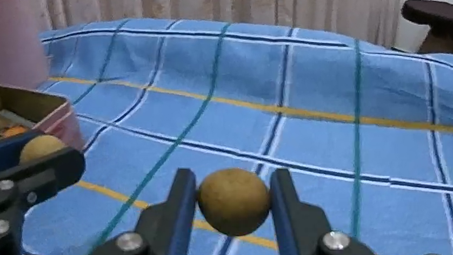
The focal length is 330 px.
**Can I get the width of the brownish fruit near (232, 198)? (in centimetres)**
I'd say 2.5 cm.

**Depth reading at the brownish fruit near (232, 198)? (in centimetres)**
I'd say 11.1 cm.

